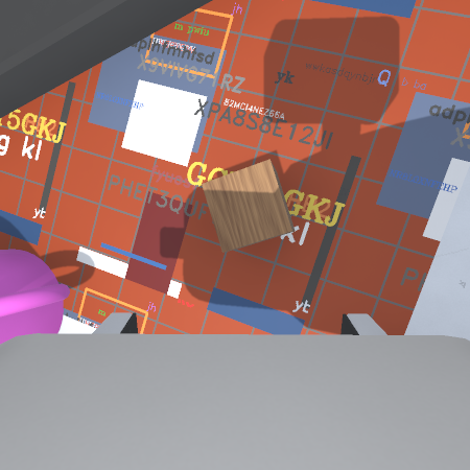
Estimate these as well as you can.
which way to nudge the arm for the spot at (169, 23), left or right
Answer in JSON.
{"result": "left"}
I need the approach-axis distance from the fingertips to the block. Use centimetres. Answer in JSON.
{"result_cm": 6}
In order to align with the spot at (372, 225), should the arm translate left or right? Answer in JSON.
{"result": "right"}
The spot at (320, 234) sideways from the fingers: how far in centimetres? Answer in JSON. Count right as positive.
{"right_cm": 5}
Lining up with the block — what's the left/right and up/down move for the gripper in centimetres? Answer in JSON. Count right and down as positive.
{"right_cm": 0, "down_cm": -4}
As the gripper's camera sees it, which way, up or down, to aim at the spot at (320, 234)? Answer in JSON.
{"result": "up"}
